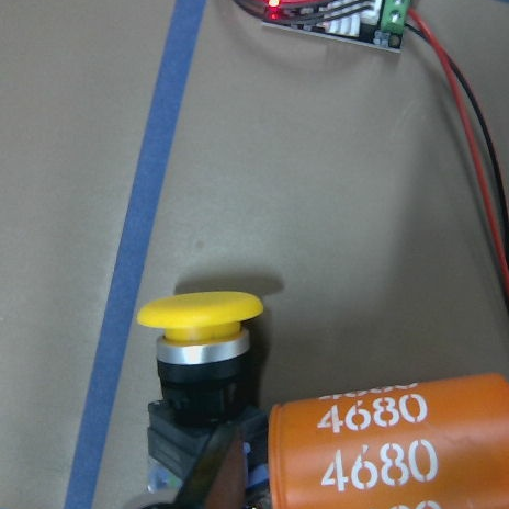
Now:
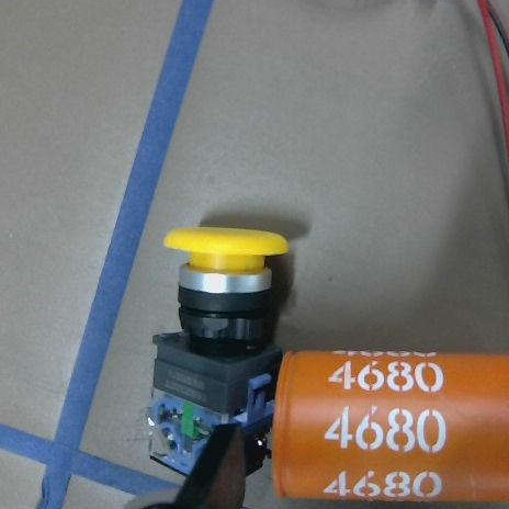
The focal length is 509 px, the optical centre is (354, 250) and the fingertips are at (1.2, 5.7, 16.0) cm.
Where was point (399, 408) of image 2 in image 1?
[389, 443]
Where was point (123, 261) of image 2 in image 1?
[118, 332]
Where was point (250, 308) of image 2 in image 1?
[231, 374]
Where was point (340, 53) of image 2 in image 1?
[315, 113]
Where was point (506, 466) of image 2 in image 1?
[499, 484]
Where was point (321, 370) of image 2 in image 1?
[310, 418]
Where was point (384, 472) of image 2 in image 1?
[384, 508]
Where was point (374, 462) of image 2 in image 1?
[373, 500]
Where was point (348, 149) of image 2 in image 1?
[329, 203]
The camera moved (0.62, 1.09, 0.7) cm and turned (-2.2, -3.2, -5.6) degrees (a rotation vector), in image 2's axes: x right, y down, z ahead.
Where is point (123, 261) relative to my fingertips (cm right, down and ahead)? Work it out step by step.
Match in image 1: (118, 332)
Lens distortion: small
Corrected for the turn = (118, 332) rotated by (2.2, 3.2, 5.6) degrees = (147, 289)
Shift in y = 289 - 261 = 28 px
Pixels from centre = 289 - 250 = 39 px
Depth = (focal length × move down - pixels from centre × move ahead) / shift = (509 × 1.09 - 39 × 0.7) / 28 = (554.81 - 27.3) / 28 = 527.51 / 28 = 18.8 cm
Right of the camera = (x - centre x) × depth / focal length = (123 - 354) × 18.8 / 509 = -8.5 cm
Down from the camera = (y - centre y) × depth / focal length = (261 - 250) × 18.8 / 509 = 0.4 cm
From the fingertips = (right, down, depth) - fingertips = (-8.5, 0.4, 18.8) - (1.2, 5.7, 16.0) = (-9.7, -5.3, 2.8) cm
Would the fingertips close on that exact spot? no
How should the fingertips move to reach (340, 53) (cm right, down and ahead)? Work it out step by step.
Match in image 1: (315, 113)
Lens distortion: small
Corrected for the turn = (315, 113) rotated by (2.2, 3.2, 5.6) degrees = (358, 90)
Shift in y = 90 - 53 = 37 px
Pixels from centre = 90 - 250 = -160 px
Depth = (focal length × move down - pixels from centre × move ahead) / shift = (509 × 1.09 - (-160) × 0.7) / 37 = (554.81 - (-112)) / 37 = 666.81 / 37 = 18.0 cm
Right of the camera = (x - centre x) × depth / focal length = (340 - 354) × 18.0 / 509 = -0.5 cm
Down from the camera = (y - centre y) × depth / focal length = (53 - 250) × 18.0 / 509 = -7.0 cm
From the fingertips = (right, down, depth) - fingertips = (-0.5, -7.0, 18.0) - (1.2, 5.7, 16.0) = (-1.7, -12.7, 2.0) cm
Would the fingertips close on that exact spot? no
